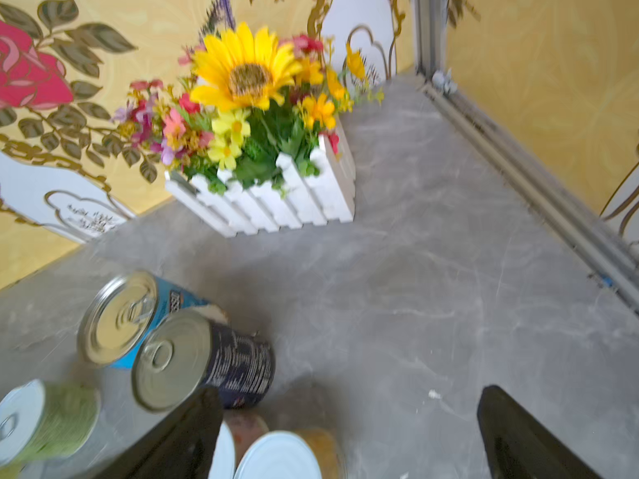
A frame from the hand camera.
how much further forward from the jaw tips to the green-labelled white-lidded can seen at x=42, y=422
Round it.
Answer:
Along where the gripper points, the separation between its tips and the green-labelled white-lidded can seen at x=42, y=422 is 12 cm.
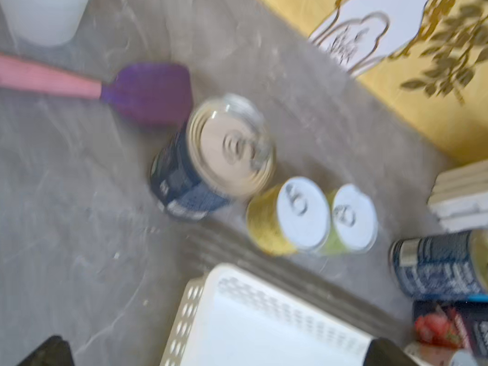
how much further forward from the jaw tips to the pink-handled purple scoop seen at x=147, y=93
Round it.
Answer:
Along where the gripper points, the separation between its tips and the pink-handled purple scoop seen at x=147, y=93 is 29 cm.
